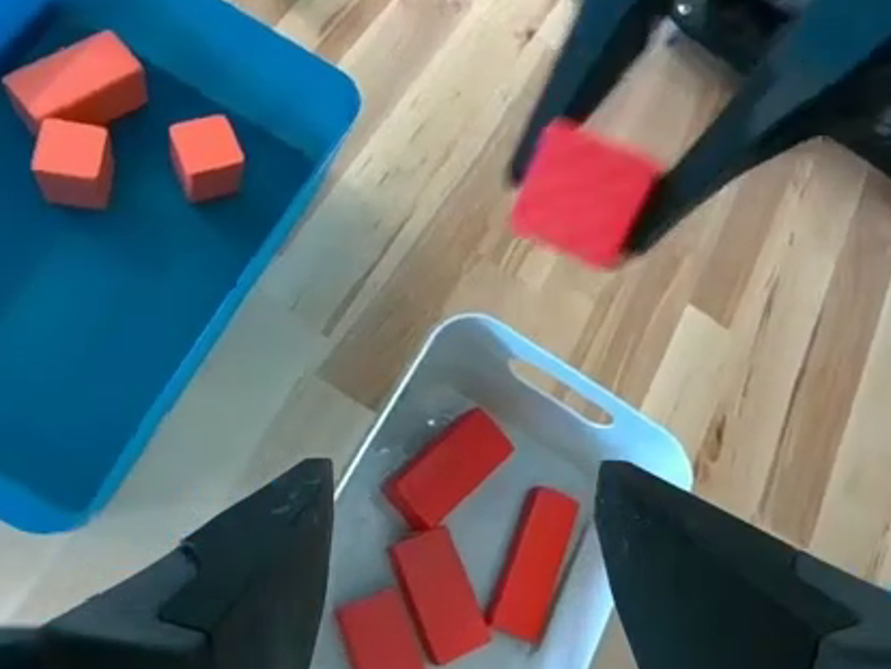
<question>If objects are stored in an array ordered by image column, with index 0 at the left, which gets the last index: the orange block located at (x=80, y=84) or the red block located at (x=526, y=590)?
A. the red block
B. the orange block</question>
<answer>A</answer>
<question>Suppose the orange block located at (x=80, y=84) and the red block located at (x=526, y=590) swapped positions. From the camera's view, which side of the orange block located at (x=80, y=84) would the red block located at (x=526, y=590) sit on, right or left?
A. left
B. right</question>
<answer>A</answer>
